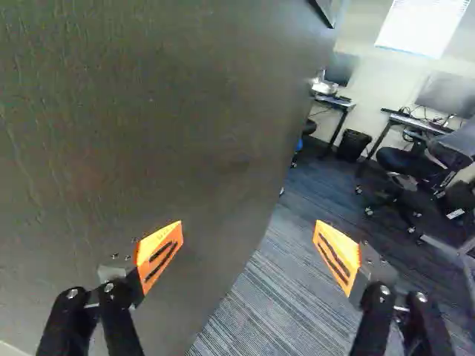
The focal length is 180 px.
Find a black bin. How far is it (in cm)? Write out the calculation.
Position in the image: (353, 142)
Edge pixels: (341, 141), (362, 150)
Size in pixels = √((362 - 341)² + (150 - 141)²) = 23 px
Physical size ≈ 31.0 cm
Distance = focal length · physical size / size in pixels = 180 · 31.0 / 23 = 242.6 cm
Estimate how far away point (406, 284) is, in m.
1.142
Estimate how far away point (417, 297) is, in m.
0.095
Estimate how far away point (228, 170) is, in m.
0.334
